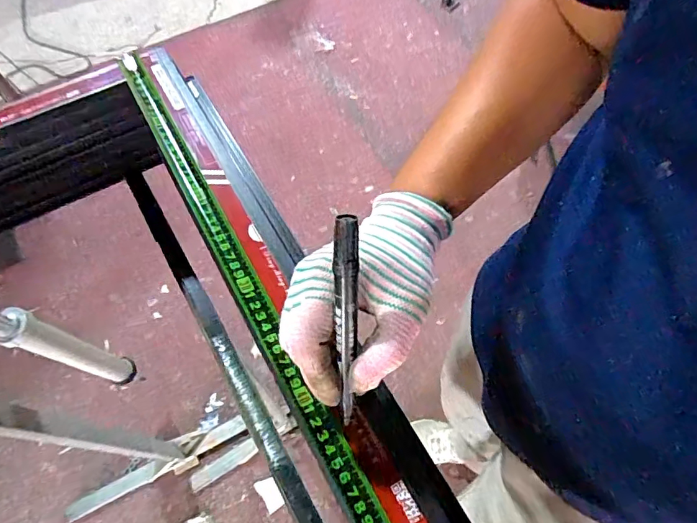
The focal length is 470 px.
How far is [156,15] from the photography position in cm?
238.7

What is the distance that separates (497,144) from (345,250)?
17.5 centimetres

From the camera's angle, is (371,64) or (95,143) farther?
(371,64)

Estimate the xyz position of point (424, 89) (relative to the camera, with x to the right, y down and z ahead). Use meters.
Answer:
(0.283, -0.640, 1.747)

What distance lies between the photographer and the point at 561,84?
0.376 m

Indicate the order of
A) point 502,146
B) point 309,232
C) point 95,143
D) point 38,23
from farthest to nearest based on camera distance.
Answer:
1. point 38,23
2. point 309,232
3. point 95,143
4. point 502,146

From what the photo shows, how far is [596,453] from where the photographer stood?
0.318 metres

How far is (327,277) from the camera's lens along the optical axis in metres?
0.282

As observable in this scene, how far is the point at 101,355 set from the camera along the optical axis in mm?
1059

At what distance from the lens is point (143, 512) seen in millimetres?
1247

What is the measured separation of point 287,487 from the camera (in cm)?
45.8

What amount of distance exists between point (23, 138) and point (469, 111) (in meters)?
0.445

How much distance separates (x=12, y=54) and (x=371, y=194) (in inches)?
68.63

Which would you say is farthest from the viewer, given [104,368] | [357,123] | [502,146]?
[357,123]

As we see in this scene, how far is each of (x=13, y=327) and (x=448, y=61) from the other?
6.131 ft

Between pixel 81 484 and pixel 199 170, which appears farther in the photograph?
pixel 81 484

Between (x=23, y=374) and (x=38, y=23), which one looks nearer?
(x=23, y=374)

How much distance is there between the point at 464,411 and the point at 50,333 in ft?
2.592

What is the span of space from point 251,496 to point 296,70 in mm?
1681

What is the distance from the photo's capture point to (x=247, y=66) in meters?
2.049

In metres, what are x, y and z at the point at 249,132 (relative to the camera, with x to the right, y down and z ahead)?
(-0.398, -0.518, 1.891)

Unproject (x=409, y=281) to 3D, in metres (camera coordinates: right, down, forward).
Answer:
(0.038, 0.013, 0.294)

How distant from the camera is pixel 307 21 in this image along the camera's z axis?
219.5 centimetres
